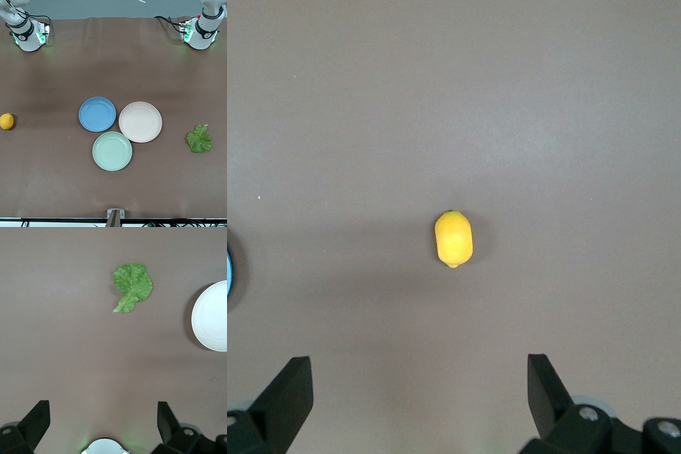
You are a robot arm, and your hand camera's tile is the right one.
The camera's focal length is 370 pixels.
State the lateral offset of the lemon at pixel (453, 239) with respect to the gripper tips.
Answer: 2.9cm right
Given the gripper's current pointing direction, how far ahead of the fingertips is the lemon at pixel (453, 239)?
Answer: 39.0cm
